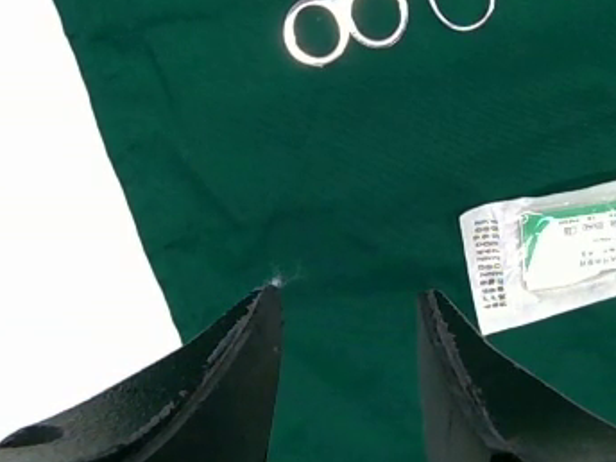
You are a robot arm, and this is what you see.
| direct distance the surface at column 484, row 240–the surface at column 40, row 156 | 20.1cm |
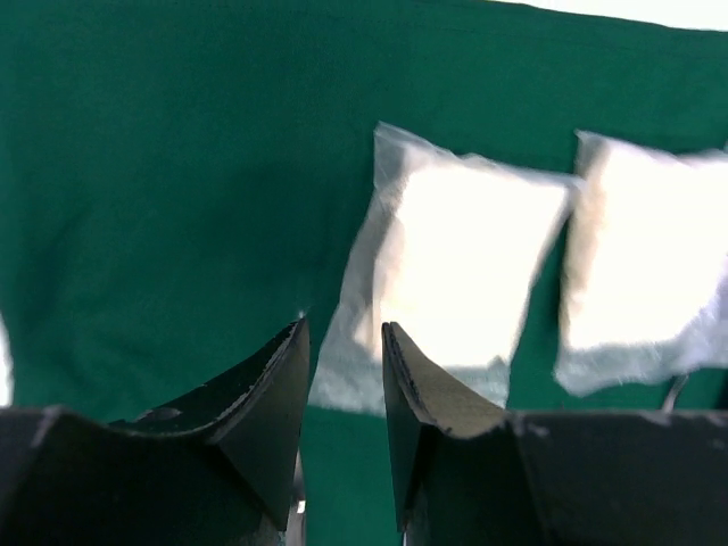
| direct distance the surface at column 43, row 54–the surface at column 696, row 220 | 26.8cm |
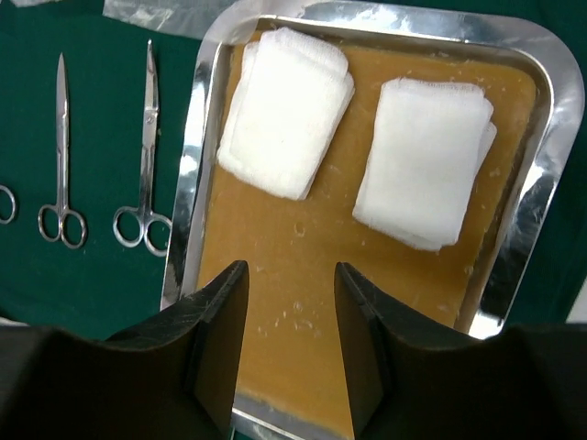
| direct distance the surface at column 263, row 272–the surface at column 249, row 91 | 10.3cm |
